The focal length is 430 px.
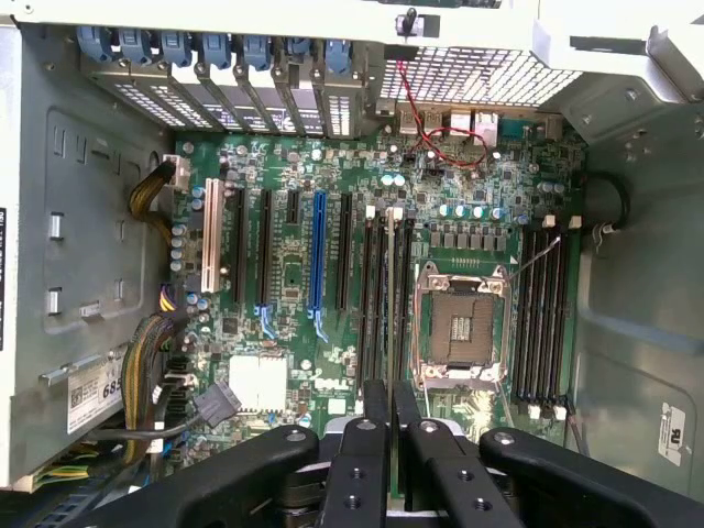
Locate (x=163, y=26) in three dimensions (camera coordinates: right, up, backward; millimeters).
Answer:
(-81, 105, -185)

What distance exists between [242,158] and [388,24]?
0.181 metres

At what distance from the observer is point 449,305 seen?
0.340 metres

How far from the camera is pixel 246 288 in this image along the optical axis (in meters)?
0.339

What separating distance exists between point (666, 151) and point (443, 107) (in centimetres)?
13.9

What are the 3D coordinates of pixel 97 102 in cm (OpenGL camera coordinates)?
(-14.3, 9.4, -24.2)

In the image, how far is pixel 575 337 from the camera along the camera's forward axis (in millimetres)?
345

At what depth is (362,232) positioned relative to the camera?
0.338 m

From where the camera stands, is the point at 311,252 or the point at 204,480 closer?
the point at 204,480

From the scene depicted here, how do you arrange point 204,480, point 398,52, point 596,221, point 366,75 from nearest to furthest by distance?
point 204,480 < point 398,52 < point 366,75 < point 596,221

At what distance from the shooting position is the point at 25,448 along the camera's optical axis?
0.679 ft

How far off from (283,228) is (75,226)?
14.3 centimetres

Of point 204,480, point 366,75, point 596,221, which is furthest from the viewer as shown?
point 596,221

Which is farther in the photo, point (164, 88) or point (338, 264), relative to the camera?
point (338, 264)

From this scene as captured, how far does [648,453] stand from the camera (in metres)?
0.262

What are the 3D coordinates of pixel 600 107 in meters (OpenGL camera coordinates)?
(0.147, 0.096, -0.254)

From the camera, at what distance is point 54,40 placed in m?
0.205

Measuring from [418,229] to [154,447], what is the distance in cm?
24.4

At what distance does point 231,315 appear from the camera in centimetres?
34.0

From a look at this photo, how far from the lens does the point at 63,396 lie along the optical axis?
0.231m

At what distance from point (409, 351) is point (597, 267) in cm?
15.5

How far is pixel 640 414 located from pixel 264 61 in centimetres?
30.4

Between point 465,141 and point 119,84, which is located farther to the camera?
point 465,141
